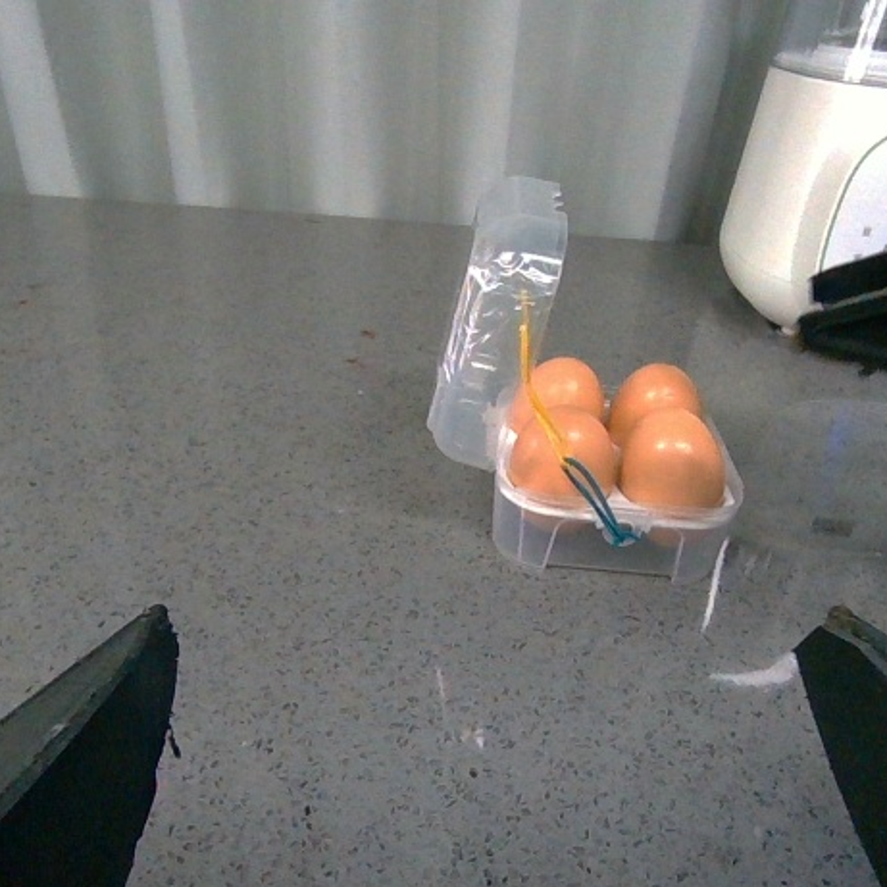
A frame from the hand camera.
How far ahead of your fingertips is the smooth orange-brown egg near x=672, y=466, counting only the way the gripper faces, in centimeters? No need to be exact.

18 cm

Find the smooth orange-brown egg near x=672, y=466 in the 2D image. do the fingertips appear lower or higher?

lower

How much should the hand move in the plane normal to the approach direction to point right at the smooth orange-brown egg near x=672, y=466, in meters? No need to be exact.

0.09 m right, 0.08 m down

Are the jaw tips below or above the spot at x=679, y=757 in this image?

above

